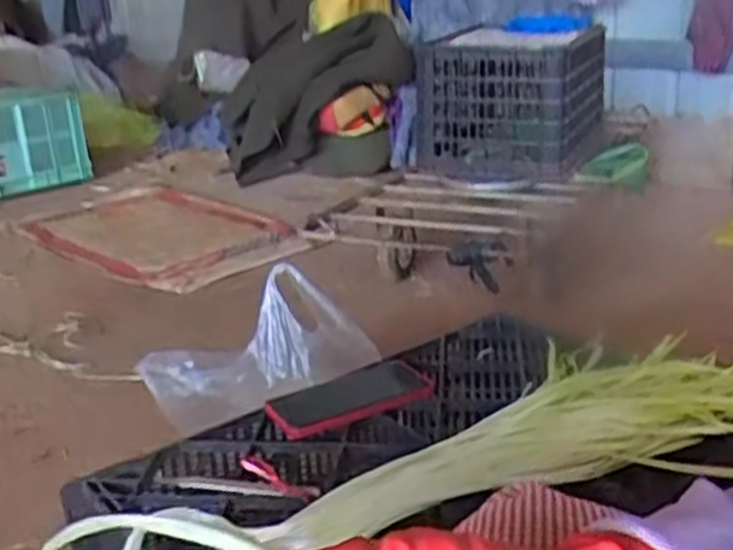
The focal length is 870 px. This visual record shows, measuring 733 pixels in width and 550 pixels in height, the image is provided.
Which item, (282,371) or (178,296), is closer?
(282,371)

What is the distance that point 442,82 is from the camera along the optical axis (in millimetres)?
1976

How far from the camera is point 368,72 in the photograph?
2.79 m

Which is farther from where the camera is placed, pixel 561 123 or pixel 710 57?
pixel 710 57

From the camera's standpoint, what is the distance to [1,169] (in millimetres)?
2659

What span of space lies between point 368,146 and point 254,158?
356mm

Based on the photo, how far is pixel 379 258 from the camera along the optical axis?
1875 millimetres

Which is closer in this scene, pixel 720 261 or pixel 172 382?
pixel 172 382

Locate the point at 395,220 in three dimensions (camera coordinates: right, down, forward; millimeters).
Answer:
(59, -112, 1794)

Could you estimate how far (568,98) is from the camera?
1.84 m

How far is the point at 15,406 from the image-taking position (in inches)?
55.60

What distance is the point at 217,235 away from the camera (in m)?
2.21

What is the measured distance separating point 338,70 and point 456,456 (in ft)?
6.87

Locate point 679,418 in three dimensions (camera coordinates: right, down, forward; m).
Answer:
(0.296, 0.136, 0.828)

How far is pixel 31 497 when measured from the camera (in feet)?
3.80

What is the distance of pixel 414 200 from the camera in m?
1.86

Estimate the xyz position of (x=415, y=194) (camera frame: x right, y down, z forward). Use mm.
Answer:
(106, -174, 1882)

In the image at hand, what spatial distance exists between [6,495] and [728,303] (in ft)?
4.54

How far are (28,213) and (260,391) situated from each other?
1643mm

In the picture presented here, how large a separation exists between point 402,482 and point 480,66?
1.41 metres

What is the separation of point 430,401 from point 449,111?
3.882 ft

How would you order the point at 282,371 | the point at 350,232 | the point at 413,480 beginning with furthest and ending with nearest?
the point at 350,232 → the point at 282,371 → the point at 413,480

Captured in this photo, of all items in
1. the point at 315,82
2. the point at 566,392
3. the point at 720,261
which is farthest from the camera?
the point at 315,82
